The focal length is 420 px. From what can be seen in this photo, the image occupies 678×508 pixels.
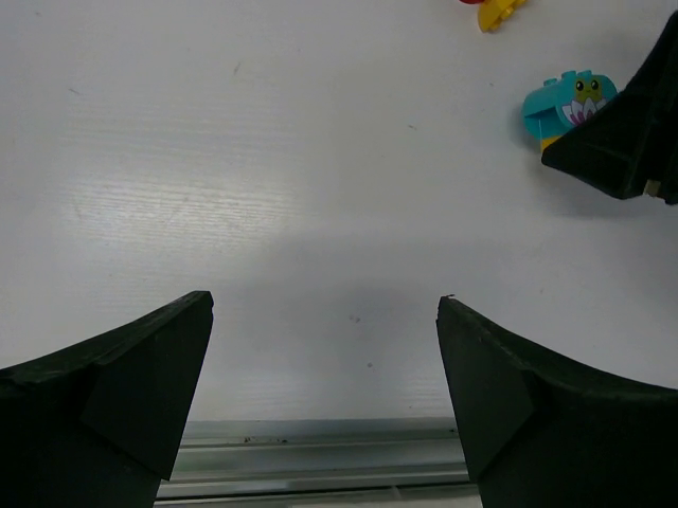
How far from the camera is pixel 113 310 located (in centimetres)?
30.7

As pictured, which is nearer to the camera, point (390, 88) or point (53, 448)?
point (53, 448)

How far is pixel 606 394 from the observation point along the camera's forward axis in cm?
6.2

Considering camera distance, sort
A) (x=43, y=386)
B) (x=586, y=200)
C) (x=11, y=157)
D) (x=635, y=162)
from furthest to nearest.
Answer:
(x=586, y=200) → (x=11, y=157) → (x=635, y=162) → (x=43, y=386)

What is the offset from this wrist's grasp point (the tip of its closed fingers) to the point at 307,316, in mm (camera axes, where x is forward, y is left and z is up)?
(178, 18, -30)

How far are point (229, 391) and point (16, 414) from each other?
0.904ft

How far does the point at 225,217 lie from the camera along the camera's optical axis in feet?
1.03

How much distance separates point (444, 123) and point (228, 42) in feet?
0.59

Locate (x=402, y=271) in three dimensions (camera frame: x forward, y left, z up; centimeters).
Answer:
(33.7, -5.1, -1.1)

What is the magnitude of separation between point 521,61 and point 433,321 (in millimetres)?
228

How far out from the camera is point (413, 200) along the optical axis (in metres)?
0.34

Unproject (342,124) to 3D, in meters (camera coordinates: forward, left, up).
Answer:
(0.325, -0.003, 0.104)

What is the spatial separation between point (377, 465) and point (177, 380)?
0.28m

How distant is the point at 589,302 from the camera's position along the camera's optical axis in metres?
0.36

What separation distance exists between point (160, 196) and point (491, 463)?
0.938 ft

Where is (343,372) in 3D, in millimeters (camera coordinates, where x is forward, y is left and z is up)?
(334, -4, -92)

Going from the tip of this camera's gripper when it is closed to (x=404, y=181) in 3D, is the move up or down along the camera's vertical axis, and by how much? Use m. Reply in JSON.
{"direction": "up", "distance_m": 0.078}

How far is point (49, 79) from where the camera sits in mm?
294

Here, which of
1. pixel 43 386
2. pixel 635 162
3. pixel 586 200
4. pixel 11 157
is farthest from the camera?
pixel 586 200

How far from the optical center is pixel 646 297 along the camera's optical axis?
1.216ft

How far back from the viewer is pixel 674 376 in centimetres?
37.8

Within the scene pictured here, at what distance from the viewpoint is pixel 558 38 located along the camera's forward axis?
1.141ft

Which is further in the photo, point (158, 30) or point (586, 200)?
point (586, 200)

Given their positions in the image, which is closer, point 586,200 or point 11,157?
point 11,157

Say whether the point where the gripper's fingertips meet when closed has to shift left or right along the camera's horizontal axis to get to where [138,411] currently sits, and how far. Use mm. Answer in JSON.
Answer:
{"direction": "left", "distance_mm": 41}

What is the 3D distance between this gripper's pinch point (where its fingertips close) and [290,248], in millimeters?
178
